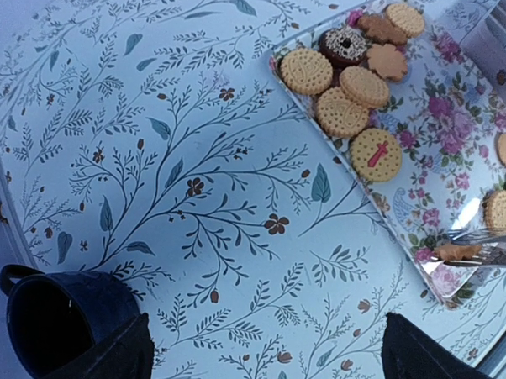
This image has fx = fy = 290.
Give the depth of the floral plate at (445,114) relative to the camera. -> 24.7 cm
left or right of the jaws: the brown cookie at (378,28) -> Right
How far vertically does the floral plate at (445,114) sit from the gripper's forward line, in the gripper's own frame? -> 4.9 cm up
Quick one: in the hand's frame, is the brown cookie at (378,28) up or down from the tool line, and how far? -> 13.1 cm up
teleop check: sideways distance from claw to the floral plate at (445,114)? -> 18.3 cm right
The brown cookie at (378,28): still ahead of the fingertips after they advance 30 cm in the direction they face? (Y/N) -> N
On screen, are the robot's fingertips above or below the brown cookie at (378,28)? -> Below
